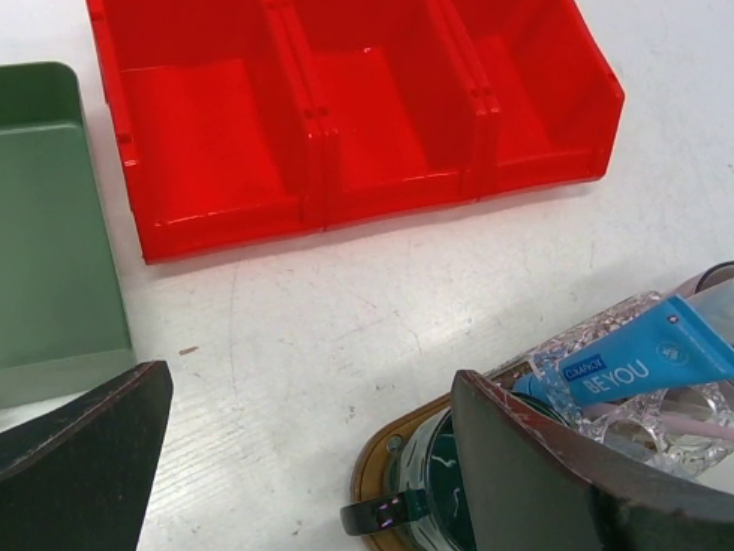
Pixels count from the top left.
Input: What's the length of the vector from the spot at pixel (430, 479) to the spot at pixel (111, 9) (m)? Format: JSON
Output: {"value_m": 0.348}
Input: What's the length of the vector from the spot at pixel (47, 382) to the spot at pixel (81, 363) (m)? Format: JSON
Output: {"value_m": 0.029}
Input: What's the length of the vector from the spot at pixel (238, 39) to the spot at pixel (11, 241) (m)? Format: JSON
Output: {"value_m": 0.217}
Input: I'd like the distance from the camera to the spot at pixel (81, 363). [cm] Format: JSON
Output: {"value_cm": 29.8}
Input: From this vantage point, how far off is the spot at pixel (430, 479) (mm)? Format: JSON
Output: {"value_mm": 268}
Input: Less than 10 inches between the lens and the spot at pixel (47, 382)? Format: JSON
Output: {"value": false}
